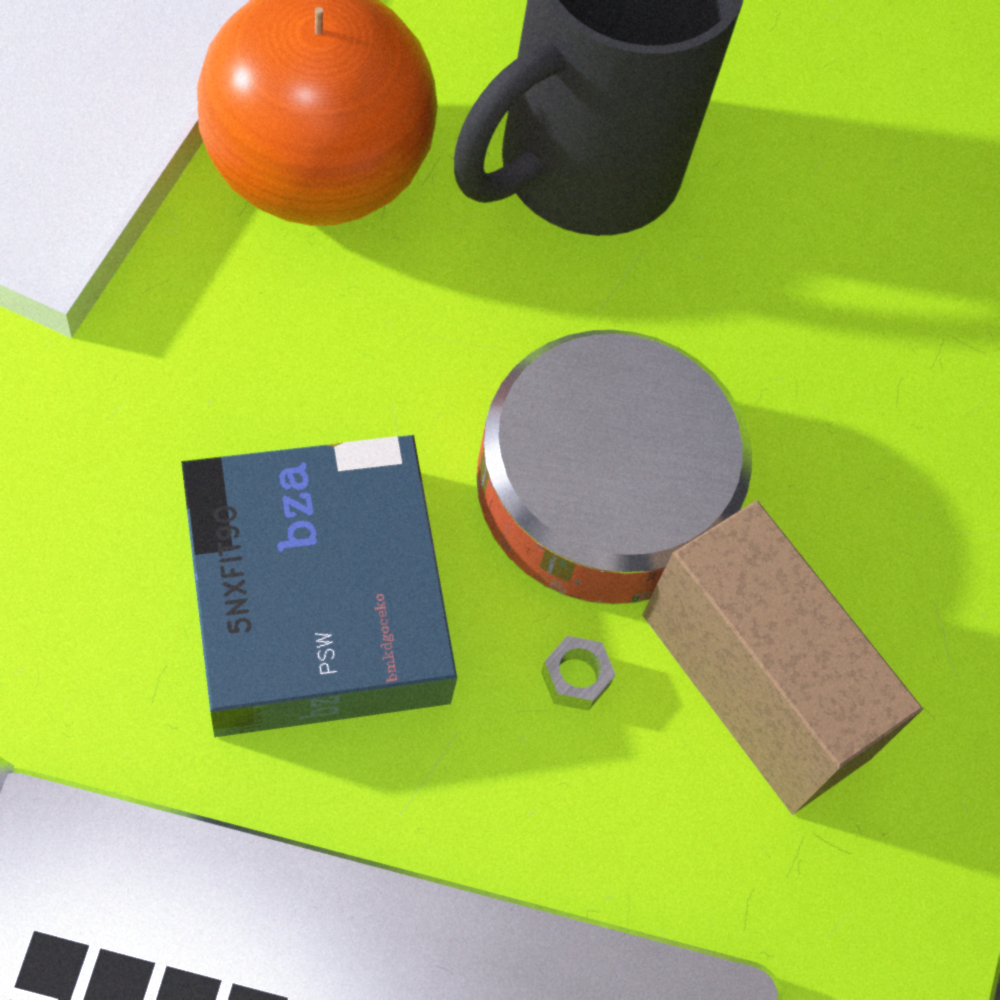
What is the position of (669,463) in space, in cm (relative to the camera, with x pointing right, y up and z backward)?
(5.3, 1.1, -53.6)

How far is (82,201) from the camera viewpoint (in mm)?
592

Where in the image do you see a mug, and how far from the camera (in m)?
(598, 110), 0.550 m

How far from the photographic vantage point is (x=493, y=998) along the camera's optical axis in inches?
19.10

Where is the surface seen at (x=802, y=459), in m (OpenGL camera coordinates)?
(0.102, 0.014, -0.582)

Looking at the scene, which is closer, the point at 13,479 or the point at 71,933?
the point at 71,933

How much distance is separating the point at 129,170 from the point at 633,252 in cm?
17.8

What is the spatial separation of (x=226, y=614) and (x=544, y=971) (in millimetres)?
138

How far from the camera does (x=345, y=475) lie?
0.53m

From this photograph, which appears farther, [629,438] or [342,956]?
[629,438]

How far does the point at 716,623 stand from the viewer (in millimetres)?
504

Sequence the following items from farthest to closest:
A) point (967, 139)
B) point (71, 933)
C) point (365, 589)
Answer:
point (967, 139) → point (365, 589) → point (71, 933)

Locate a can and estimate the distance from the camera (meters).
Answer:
(609, 462), 0.534 meters

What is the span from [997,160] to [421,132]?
22.6 cm

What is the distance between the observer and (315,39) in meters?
0.54

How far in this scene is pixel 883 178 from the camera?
2.084 feet

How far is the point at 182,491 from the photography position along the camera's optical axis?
554 millimetres

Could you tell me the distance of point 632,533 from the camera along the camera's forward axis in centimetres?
52.5

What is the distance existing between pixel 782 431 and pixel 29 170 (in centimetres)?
27.3
